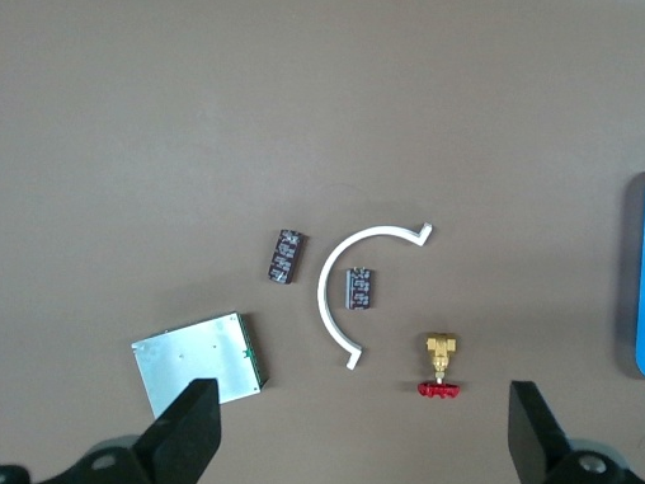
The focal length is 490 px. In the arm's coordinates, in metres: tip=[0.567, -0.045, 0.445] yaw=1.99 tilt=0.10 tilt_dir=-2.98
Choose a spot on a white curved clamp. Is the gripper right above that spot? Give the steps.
White curved clamp: pixel (418, 238)
Spot straight below the gripper: (379, 274)
Error right in the picture ≈ 0.048 m
Error up in the picture ≈ 0.046 m
Picture right, in the arm's axes = (cos(yaw), sin(yaw)) = (cos(1.99), sin(1.99)) = (-0.407, 0.913)
Picture up, in the arm's axes = (-sin(yaw), cos(yaw)) = (-0.913, -0.407)
Move = error right × picture right + error up × picture up = 0.048 × (-0.407, 0.913) + 0.046 × (-0.913, -0.407) = (-0.062, 0.025) m
Goal = tip + move = (0.567, -0.045) + (-0.062, 0.025) = (0.505, -0.020) m
Length of the move = √((-0.062)² + 0.025²) = 0.067 m
Lined up (within 0.02 m)? 0.067 ≥ 0.02, so no
